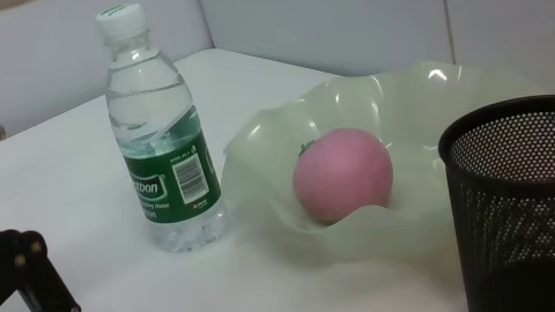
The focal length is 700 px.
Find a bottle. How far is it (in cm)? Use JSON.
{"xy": [155, 121], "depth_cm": 46.3}
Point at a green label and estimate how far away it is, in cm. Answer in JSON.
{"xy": [176, 184], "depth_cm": 47.6}
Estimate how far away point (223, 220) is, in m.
0.512
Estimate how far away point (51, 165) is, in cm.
72.6
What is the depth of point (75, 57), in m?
0.881
